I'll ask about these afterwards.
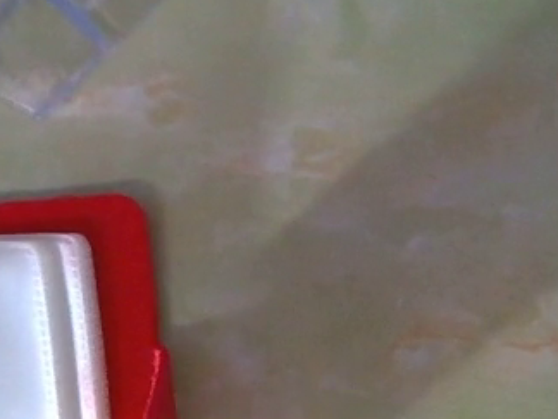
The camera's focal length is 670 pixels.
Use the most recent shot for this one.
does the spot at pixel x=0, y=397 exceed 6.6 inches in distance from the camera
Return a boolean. False
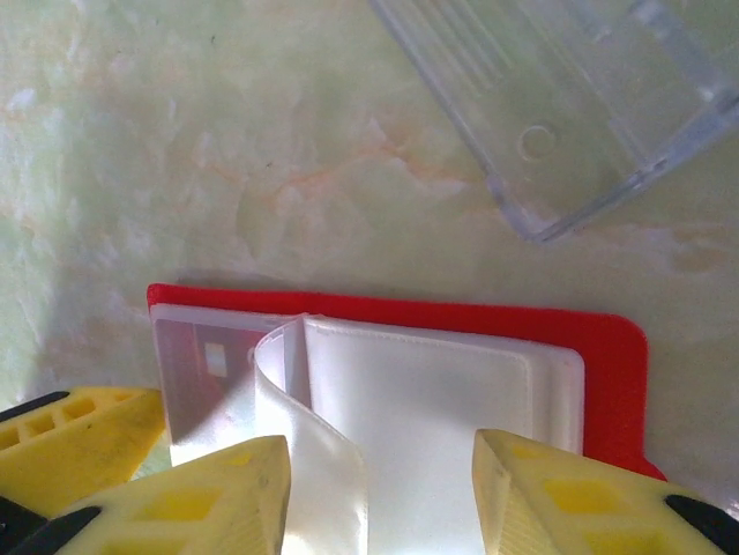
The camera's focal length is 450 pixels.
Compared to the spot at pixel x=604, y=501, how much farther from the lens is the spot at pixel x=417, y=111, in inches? 1.5
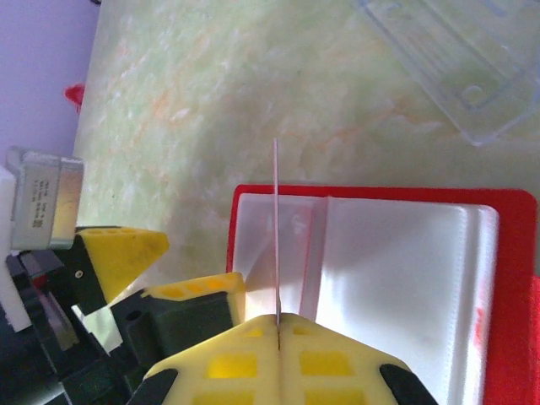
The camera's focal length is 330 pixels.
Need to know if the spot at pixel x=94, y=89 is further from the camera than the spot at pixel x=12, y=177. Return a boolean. True
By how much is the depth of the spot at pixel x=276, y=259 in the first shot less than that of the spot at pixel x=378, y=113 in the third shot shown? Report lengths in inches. 1.4
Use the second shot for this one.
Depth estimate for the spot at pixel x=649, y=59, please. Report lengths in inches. 3.2
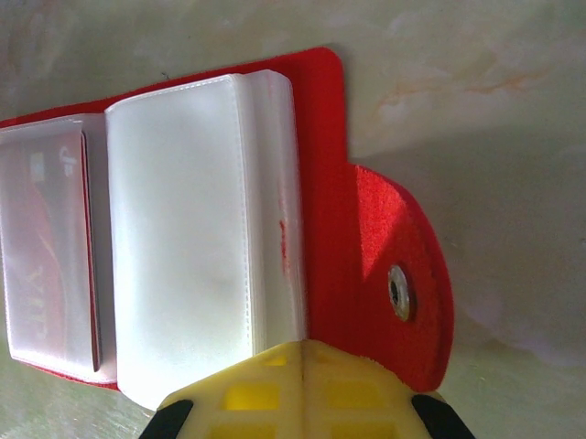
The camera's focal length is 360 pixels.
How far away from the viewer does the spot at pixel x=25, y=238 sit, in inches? 5.4
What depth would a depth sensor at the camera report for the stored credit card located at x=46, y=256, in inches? 5.2
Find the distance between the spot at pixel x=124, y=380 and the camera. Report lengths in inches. 4.4
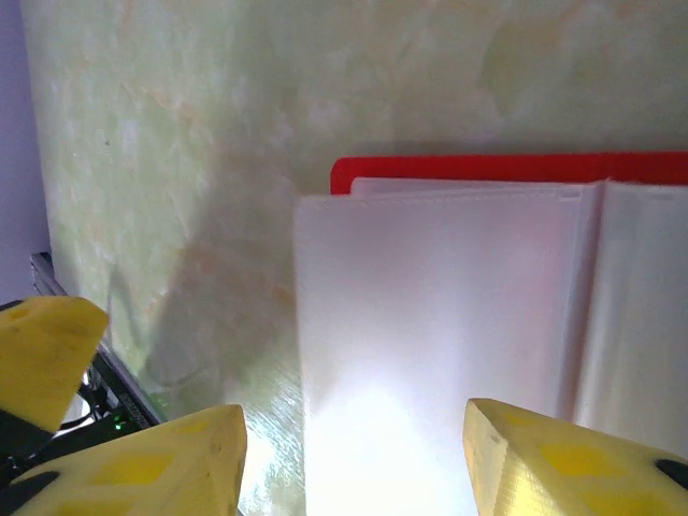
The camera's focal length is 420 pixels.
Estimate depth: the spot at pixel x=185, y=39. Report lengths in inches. 7.6
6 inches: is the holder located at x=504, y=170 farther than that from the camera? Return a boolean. False
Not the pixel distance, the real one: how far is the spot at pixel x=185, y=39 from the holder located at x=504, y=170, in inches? 6.5
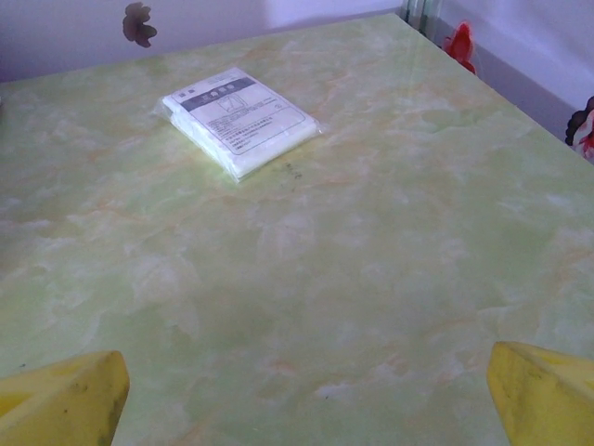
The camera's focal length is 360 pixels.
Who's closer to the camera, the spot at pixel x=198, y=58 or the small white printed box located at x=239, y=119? small white printed box located at x=239, y=119
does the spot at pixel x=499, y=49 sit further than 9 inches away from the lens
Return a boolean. True
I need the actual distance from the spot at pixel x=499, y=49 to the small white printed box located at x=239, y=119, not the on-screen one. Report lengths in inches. 10.9
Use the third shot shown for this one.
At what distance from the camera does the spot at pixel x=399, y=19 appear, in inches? 6.3
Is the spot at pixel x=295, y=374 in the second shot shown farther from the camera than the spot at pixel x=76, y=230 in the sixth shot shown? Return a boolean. False
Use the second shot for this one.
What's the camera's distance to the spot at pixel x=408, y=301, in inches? 4.5
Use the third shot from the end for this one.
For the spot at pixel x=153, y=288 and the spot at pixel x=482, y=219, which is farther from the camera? spot at pixel x=153, y=288
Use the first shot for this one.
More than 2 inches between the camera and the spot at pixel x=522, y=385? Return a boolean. True
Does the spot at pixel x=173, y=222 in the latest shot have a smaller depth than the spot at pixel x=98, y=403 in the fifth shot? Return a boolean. True
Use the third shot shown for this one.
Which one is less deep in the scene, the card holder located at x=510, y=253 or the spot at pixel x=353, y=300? card holder located at x=510, y=253
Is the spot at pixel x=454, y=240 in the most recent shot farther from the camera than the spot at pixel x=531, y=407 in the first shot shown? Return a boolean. True
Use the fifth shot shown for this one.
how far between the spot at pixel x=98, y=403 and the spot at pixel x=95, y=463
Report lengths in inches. 14.9
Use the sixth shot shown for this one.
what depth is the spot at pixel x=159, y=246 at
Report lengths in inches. 8.1
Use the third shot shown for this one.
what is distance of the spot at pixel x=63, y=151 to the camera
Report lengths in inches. 22.0
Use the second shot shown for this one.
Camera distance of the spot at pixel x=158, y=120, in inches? 6.2
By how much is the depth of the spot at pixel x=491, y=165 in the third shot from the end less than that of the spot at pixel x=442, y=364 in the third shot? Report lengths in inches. 1.8
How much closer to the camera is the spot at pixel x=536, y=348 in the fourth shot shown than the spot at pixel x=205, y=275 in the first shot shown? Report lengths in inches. 2.1
